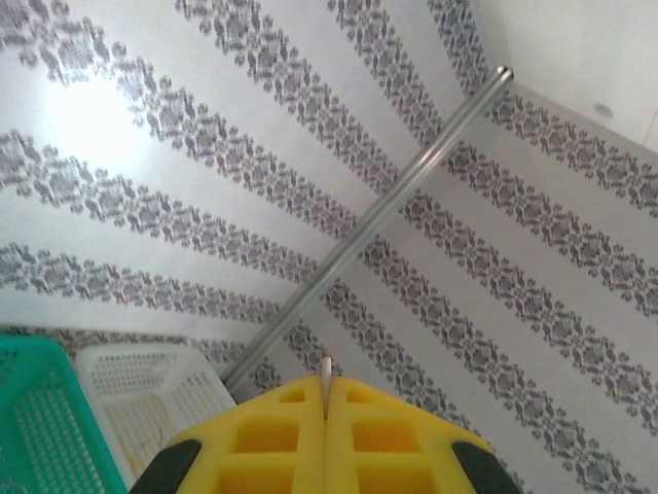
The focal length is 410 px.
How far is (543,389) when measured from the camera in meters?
0.691

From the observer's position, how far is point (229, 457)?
0.198ft

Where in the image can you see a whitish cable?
(326, 364)

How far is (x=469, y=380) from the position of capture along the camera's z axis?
75.3cm

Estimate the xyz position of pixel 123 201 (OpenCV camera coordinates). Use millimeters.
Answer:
(-263, -65, 534)

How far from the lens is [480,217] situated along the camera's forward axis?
80.6cm

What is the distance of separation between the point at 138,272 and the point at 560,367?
28.25 inches

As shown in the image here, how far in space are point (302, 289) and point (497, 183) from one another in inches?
18.73

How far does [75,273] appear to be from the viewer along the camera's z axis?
55.9cm

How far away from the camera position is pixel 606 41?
569 millimetres

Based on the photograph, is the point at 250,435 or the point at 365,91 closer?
the point at 250,435

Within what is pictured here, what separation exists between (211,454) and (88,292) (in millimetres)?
628

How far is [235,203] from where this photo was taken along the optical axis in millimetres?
658

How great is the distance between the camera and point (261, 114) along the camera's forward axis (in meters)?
0.576

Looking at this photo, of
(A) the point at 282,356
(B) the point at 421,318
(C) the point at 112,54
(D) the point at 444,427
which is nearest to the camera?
(D) the point at 444,427

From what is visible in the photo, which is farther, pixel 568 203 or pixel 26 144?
pixel 568 203

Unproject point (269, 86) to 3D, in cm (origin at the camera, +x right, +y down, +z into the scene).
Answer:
(-7.2, -22.5, 55.5)

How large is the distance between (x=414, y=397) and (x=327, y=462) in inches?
31.48
